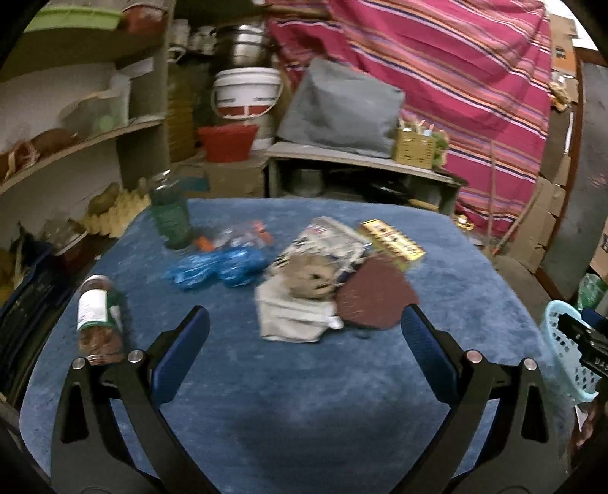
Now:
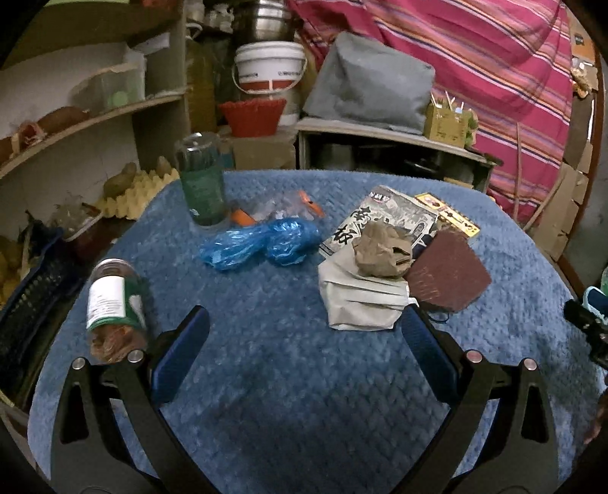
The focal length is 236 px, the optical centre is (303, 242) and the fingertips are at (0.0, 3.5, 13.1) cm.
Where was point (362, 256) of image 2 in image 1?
[289, 281]
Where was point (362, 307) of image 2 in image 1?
[290, 323]
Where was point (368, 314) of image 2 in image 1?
[295, 328]
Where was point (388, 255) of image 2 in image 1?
[306, 281]
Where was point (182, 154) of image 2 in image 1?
[152, 191]
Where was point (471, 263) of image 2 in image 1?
[398, 286]
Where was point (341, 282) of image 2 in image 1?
[271, 301]
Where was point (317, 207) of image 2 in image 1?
[269, 235]
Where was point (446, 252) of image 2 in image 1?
[373, 277]
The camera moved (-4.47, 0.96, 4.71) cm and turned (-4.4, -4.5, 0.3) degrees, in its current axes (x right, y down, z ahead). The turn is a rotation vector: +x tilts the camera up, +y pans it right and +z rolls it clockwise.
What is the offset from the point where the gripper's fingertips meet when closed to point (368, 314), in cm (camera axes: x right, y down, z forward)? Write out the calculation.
Match in image 1: (295, 328)
Lens distortion: too large to triangulate
Depth by eye: about 18.4 cm
Right of the camera: about 5.4 cm
Down from the camera: about 6.0 cm
Offset = (right, down, depth) - fingertips = (5.4, 6.0, 18.4) - (0.0, 3.5, 13.1) = (5.4, 2.5, 5.3) cm
Between the fingers? no
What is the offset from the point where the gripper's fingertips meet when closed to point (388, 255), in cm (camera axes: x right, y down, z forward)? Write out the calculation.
Match in image 1: (306, 281)
Lens distortion: small
With the camera's turn undone = (306, 281) rotated by (4.4, 4.5, -0.3) degrees = (325, 263)
Shift in x = 325 - 388 = -63 px
Pixels from centre = 325 - 303 = 22 px
Depth = (focal length * move right - pixels from centre * move ahead) / shift = (236 * (-4.47) - 22 * 4.71) / (-63) = (-1054.92 - 103.62) / (-63) = -1158.54 / (-63) = 18.4 cm
Right of the camera: about 6.8 cm
Down from the camera: about 1.1 cm
Offset = (right, down, depth) - fingertips = (6.8, 1.1, 18.4) - (0.0, 3.5, 13.1) = (6.8, -2.4, 5.3) cm
Between the fingers? no
